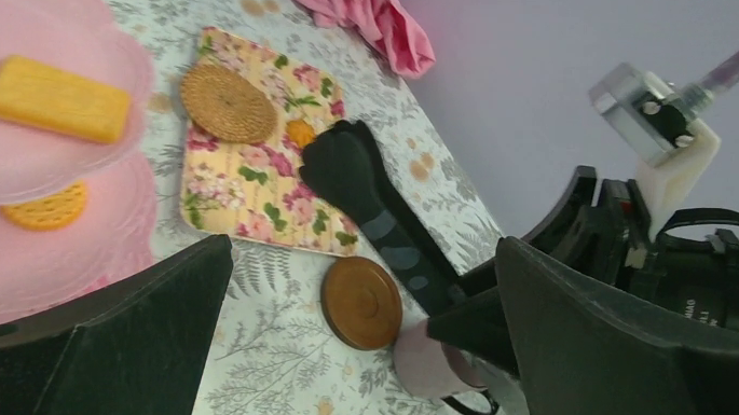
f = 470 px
Confirm or deny: the woven disc near (x=229, y=108) is wider than 4.7 centimetres. Reply YES or NO. -> YES
What's the z-distance of the woven disc near (x=229, y=108) from the camera? A rough figure will do. Say it as you would aloud. -> Fifty-four centimetres
please estimate depth for the orange biscuit near (x=49, y=212)
A rough figure will do. Say it as you would aloud. -> Twenty-nine centimetres
Looking at this photo, what's the depth of the floral tray near (x=248, y=199)? A rough figure will do. Say it as you would aloud. -> Fifty-two centimetres
